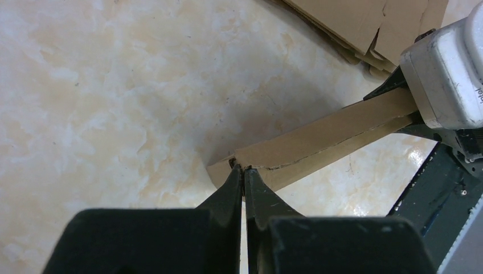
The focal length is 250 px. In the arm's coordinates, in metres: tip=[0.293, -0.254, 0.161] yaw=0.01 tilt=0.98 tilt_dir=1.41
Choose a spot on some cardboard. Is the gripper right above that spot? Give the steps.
Cardboard: at (287, 157)
Spot straight below the gripper: (216, 164)
Gap right in the picture ~ 0.027 m
Gap up in the picture ~ 0.008 m
Picture right, in the arm's axes = (cos(yaw), sin(yaw)) = (cos(0.01), sin(0.01)) = (1.000, 0.010)
Picture up, in the arm's axes = (-sin(yaw), cos(yaw)) = (-0.010, 1.000)
Move = gap right * picture right + gap up * picture up = 0.027 * (1.000, 0.010) + 0.008 * (-0.010, 1.000) = (0.027, 0.008) m
Target = tip + move = (0.293, -0.254) + (0.027, 0.008) = (0.320, -0.246) m
Distance to move = sqrt(0.027**2 + 0.008**2) = 0.028 m
Lined up (within 0.02 m)? 0.028 >= 0.02, so no
